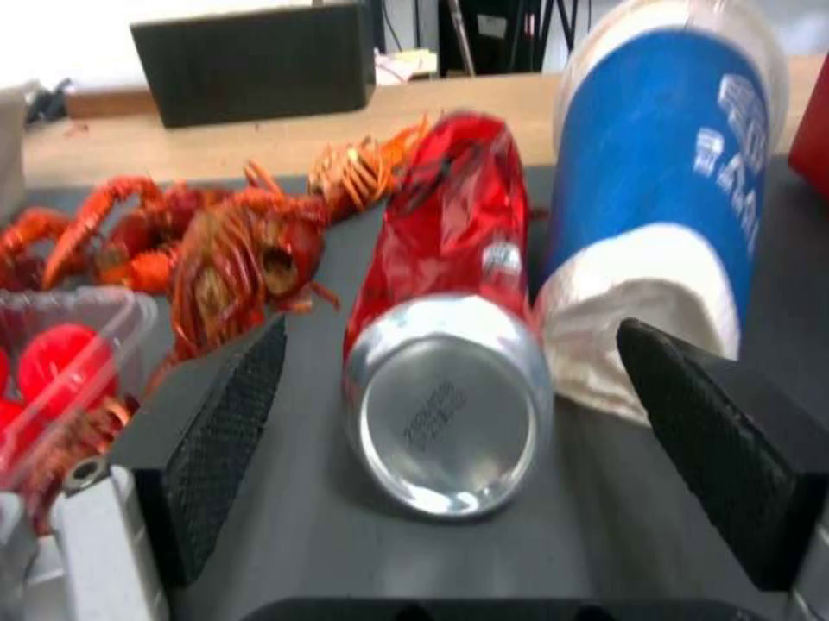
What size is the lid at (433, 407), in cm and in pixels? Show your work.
Physical size: about 5.4 cm
Endpoints: (349, 419), (553, 391)
Size in pixels = sqrt((553 - 349)^2 + (419 - 391)^2) = 206 px
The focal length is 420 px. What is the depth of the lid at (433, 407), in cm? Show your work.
Distance = focal length * physical size / size in pixels = 420 * 5.4 / 206 = 11.0 cm
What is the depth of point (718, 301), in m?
0.12
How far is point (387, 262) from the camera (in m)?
0.15
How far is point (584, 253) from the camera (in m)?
0.13
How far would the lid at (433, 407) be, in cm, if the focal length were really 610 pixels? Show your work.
Distance = focal length * physical size / size in pixels = 610 * 5.4 / 206 = 16.0 cm
